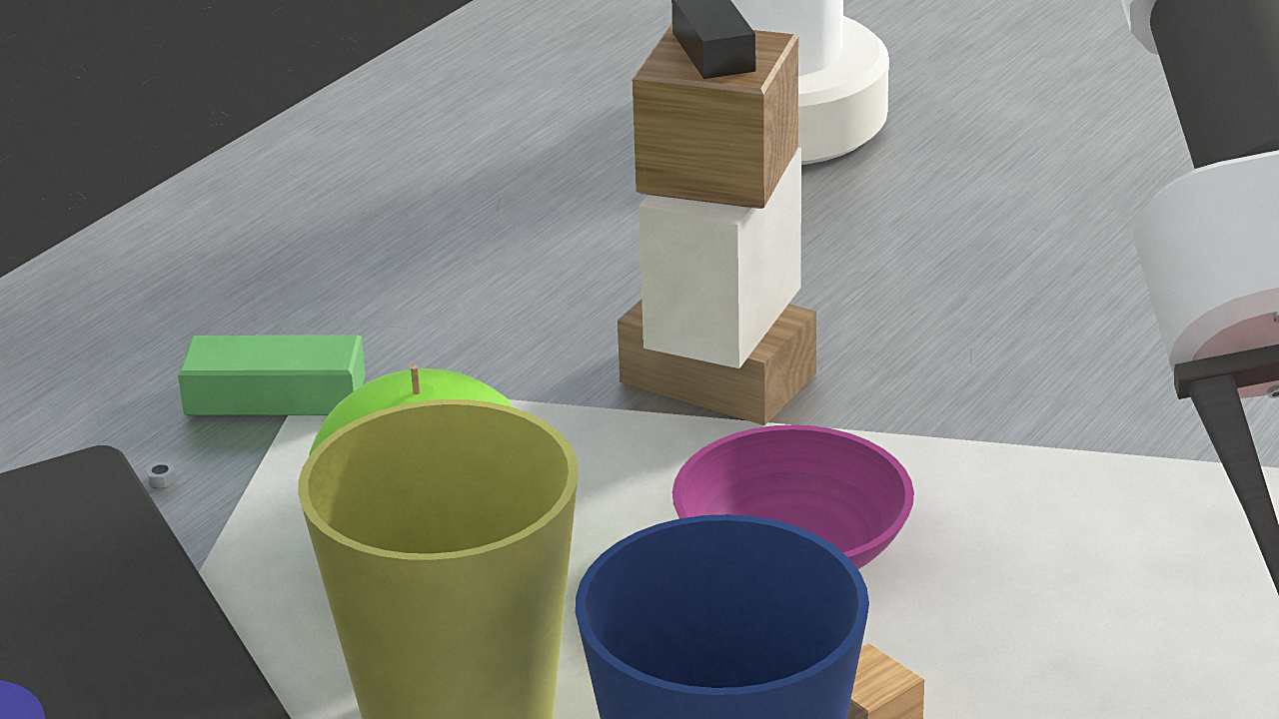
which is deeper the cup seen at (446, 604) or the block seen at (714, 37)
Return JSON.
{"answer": "block"}
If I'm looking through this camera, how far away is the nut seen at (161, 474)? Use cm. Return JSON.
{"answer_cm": 96.2}
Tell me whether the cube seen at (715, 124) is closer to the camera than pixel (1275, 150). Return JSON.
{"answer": false}
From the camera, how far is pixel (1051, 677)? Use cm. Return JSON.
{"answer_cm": 85.6}
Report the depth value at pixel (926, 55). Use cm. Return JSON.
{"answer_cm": 125.0}
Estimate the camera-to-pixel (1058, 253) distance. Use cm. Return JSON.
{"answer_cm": 108.9}
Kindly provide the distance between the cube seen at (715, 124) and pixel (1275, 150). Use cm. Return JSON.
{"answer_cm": 24.1}
